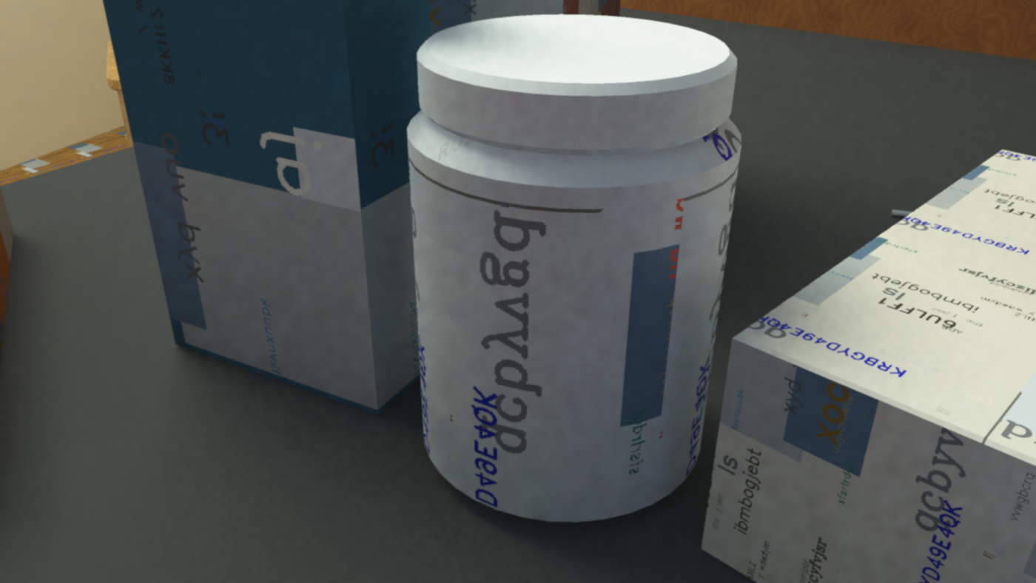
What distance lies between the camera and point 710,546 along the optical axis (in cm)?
21.5

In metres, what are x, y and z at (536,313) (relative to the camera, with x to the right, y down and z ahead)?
(0.004, 0.005, 0.191)

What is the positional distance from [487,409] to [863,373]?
8.5 cm

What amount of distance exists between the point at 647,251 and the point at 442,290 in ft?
0.162

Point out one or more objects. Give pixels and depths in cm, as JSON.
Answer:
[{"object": "jar", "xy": [570, 256], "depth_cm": 18.3}]

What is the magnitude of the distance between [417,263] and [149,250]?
20.3 centimetres

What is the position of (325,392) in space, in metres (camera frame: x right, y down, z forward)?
(-0.061, 0.032, 0.273)

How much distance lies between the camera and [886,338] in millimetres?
187

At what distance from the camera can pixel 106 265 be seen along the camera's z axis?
0.356 metres

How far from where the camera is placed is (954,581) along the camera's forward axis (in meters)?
0.170

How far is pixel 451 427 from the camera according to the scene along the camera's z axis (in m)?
0.221

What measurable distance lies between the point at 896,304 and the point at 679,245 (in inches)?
2.17

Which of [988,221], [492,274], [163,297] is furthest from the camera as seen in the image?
[163,297]

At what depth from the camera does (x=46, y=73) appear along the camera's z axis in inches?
104.80

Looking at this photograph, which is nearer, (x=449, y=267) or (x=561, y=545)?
(x=449, y=267)

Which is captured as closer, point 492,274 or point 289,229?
point 492,274

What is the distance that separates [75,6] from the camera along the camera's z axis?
271.0 cm

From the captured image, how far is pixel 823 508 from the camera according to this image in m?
0.187
